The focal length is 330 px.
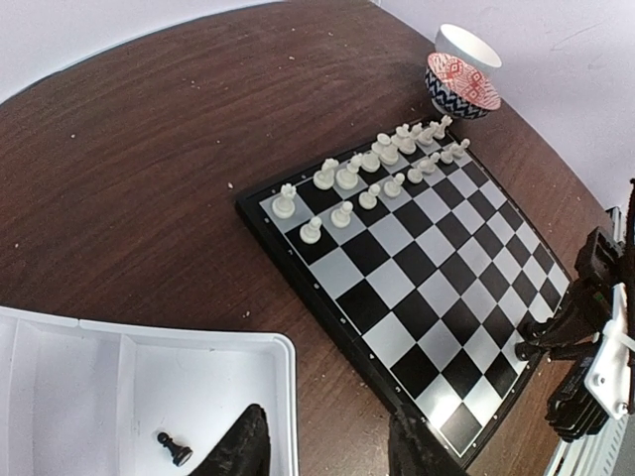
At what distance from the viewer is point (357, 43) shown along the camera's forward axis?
451mm

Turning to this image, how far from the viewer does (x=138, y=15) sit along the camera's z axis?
0.333m

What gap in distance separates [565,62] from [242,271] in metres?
0.614

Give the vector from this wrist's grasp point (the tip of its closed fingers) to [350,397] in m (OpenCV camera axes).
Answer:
(0.017, 0.056, 0.134)

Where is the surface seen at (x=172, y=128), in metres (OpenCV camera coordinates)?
(-0.150, -0.115, 0.287)

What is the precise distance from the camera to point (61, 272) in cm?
20.2

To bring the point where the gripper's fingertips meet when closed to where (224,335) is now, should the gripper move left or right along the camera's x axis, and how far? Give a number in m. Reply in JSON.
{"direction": "left", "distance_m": 0.060}

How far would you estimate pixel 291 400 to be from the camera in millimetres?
179

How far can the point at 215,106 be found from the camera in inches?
12.36

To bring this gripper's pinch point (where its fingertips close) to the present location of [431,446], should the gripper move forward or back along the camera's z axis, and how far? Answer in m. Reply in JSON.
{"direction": "back", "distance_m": 0.026}

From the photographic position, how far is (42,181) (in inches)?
8.86

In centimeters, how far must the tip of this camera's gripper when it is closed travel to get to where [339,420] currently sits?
14.3

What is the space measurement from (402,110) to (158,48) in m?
0.325

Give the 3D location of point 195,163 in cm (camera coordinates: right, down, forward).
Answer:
(-11.7, -7.5, 27.7)

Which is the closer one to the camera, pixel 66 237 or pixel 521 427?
pixel 66 237

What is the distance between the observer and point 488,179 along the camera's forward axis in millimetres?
358

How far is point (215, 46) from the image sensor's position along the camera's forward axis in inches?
14.28

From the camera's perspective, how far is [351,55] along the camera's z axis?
0.428 m

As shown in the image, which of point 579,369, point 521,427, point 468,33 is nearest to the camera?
point 579,369

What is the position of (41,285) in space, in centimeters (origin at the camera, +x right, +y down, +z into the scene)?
(-22.0, 2.9, 19.2)

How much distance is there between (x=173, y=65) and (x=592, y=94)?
65.4 cm

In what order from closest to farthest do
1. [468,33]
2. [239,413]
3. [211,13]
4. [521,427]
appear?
[239,413] < [521,427] < [211,13] < [468,33]

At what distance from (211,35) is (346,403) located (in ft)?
1.510

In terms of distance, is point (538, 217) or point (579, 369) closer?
point (579, 369)

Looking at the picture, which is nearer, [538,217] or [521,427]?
[521,427]

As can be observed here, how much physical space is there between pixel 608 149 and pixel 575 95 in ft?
0.382

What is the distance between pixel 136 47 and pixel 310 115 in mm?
254
